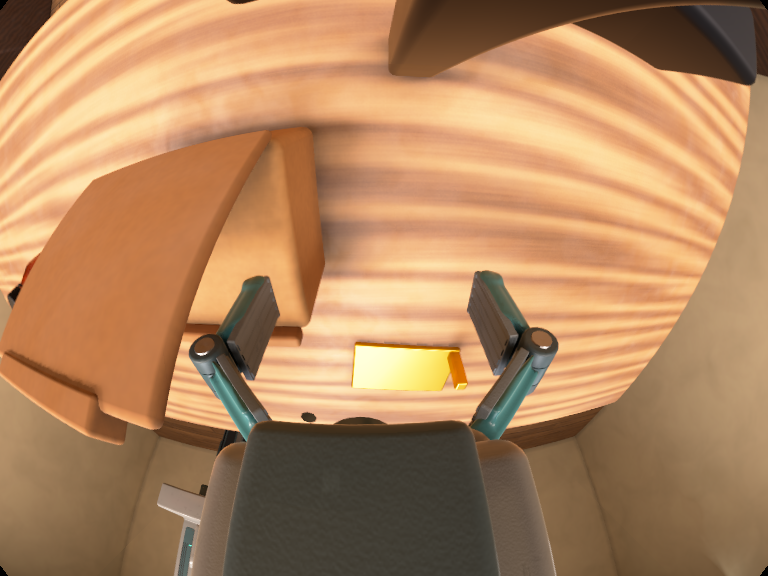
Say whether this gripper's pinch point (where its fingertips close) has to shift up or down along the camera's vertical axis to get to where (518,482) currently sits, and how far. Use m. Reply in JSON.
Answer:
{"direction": "down", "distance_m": 0.036}

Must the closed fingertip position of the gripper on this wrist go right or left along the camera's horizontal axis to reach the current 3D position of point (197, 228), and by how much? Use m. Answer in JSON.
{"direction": "left", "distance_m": 0.053}

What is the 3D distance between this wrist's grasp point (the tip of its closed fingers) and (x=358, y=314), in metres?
0.173

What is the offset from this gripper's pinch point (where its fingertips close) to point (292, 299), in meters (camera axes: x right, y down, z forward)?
(-0.053, 0.005, 0.042)

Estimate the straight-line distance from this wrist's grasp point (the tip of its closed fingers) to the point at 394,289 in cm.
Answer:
15.2

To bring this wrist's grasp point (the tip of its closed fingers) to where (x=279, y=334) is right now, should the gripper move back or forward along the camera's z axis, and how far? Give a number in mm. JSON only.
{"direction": "forward", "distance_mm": 46}

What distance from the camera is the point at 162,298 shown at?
60 millimetres

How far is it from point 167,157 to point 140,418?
0.131m

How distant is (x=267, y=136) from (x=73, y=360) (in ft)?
0.391

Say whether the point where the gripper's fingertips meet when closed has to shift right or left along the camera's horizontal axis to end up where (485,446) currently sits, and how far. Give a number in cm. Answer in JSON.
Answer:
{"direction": "right", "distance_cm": 2.7}

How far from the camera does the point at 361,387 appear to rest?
37.3cm

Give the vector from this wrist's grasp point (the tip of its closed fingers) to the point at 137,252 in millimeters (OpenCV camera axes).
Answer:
(-77, -14, -66)

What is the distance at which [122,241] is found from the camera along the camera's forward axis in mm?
74

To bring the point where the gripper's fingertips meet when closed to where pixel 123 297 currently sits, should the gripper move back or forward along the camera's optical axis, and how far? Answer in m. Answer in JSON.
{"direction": "back", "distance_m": 0.076}

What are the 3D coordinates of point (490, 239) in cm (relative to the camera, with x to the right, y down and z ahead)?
(10.1, -4.6, 25.6)

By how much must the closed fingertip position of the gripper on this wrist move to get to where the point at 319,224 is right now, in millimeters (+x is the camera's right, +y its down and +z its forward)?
(-48, -55, 94)

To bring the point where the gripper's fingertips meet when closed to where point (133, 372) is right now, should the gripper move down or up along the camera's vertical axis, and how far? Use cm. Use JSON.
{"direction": "down", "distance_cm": 1.8}

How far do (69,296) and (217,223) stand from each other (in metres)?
0.071

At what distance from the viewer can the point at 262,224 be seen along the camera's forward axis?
0.147m

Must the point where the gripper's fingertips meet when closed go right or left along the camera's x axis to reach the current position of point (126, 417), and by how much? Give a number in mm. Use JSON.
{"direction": "left", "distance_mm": 55}
